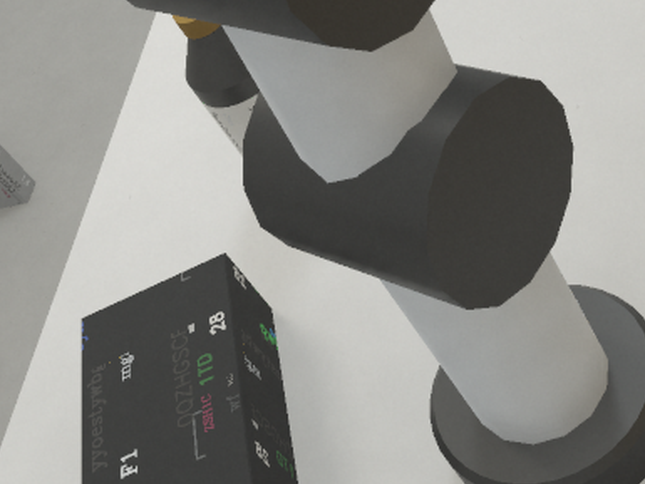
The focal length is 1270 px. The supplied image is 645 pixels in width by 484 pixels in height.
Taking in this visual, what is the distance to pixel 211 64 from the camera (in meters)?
0.760

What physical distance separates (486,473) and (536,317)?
97 mm

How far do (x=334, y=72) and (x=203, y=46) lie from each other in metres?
0.345

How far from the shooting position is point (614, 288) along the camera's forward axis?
66.7cm

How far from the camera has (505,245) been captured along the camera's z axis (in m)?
0.478

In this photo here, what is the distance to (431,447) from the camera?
659 mm

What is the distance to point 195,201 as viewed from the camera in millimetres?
868

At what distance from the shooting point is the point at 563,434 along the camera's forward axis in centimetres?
58.5

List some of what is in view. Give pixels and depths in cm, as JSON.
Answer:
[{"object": "box", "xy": [186, 458], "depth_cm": 65.0}]

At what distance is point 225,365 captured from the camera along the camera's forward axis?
2.220 feet

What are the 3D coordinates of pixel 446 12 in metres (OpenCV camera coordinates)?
(0.086, -0.159, 0.872)

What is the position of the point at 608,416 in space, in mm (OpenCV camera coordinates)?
(131, 80, 582)

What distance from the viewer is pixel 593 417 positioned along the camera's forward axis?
23.02 inches
